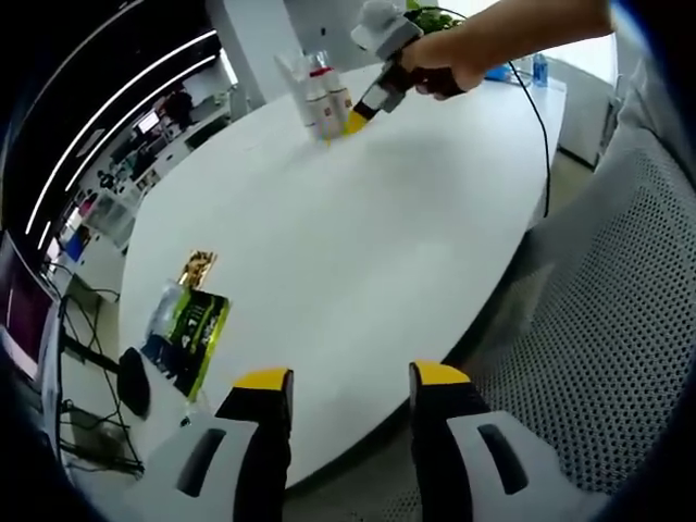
In this image, the depth of the white table at (359,239) is roughly 22 centimeters.
The range from the camera to pixel (369,362) is 15 centimeters.
Relative to the camera, pixel (280,376) sits at a depth of 9 centimeters.
